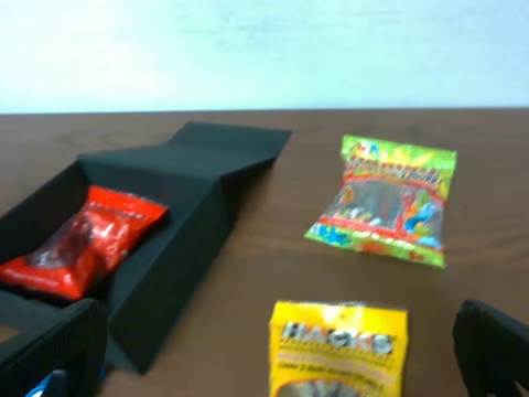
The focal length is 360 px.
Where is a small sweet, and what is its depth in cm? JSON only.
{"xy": [381, 220], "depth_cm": 36.6}
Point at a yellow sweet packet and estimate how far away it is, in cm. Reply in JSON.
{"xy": [337, 342], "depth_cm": 28.4}
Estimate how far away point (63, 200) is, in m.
0.41
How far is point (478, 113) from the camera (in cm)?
59.3
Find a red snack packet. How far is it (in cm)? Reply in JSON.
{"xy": [85, 249], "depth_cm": 36.0}
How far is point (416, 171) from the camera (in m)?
0.41
